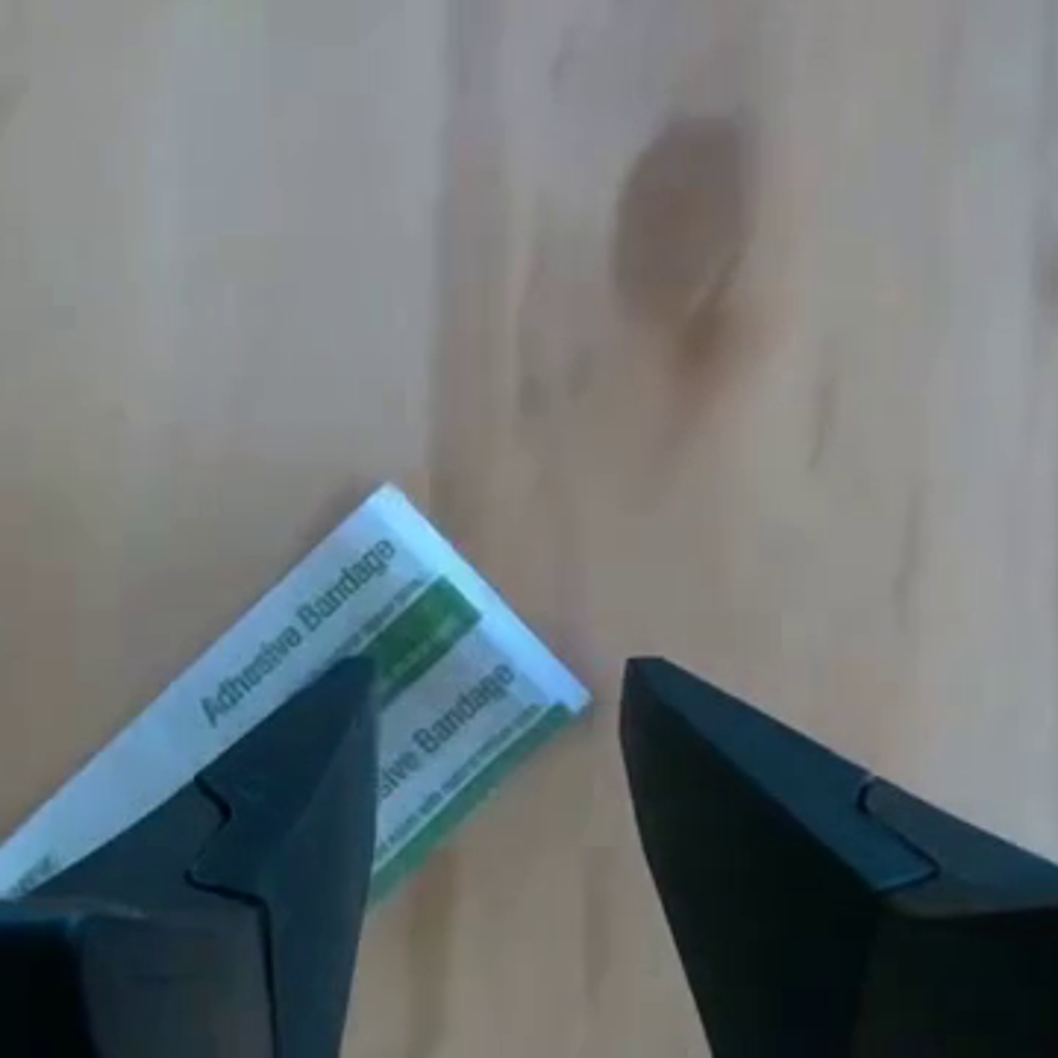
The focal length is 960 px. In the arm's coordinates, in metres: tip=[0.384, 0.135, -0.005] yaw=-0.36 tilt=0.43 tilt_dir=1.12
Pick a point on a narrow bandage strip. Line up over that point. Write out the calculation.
Narrow bandage strip: at (412, 639)
Spot straight below the gripper: (514, 694)
Gap right in the image ≈ -0.012 m
Gap up in the image ≈ 0.006 m
Image right, in the arm's axes = (cos(yaw), sin(yaw)) = (cos(-0.36), sin(-0.36)) = (0.936, -0.352)
Image up, in the arm's axes = (-sin(yaw), cos(yaw)) = (0.352, 0.936)
Move = gap right · image right + gap up · image up = -0.012 · (0.936, -0.352) + 0.006 · (0.352, 0.936) = (-0.009, 0.010) m
New position = tip + move = (0.384, 0.135) + (-0.009, 0.010) = (0.375, 0.145) m
Distance to move = √((-0.009)² + 0.010²) = 0.013 m
Already lined up (within 0.02 m)? 0.013 < 0.02, so yes
